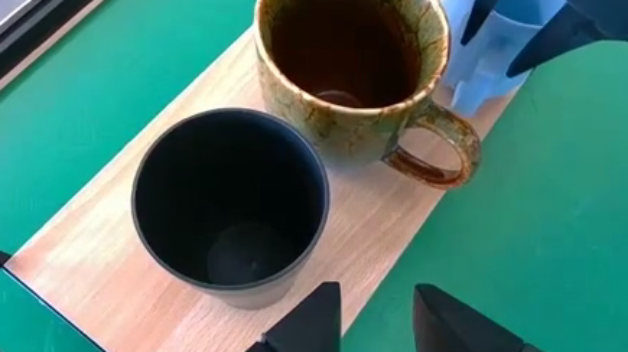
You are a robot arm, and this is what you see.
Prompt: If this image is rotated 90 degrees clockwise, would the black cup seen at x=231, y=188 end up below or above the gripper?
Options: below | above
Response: above

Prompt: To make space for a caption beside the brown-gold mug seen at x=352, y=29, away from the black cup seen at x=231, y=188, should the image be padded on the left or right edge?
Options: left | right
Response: right

